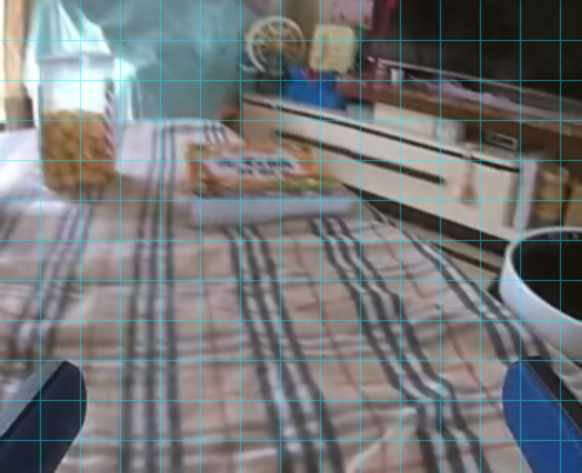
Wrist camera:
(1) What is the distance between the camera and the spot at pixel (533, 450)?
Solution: 92 millimeters
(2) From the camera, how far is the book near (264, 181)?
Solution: 524 millimeters
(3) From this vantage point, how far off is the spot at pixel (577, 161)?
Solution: 1490 millimeters
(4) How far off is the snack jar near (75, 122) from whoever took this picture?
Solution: 520 millimeters
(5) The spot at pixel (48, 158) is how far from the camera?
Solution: 530 millimeters
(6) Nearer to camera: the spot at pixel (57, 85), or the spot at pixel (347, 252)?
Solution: the spot at pixel (347, 252)
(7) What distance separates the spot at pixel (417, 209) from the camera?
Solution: 1676 millimeters
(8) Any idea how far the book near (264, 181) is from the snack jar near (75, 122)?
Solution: 220 millimeters
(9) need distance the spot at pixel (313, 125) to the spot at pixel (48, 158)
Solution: 1425 millimeters
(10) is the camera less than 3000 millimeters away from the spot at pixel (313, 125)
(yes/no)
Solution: yes
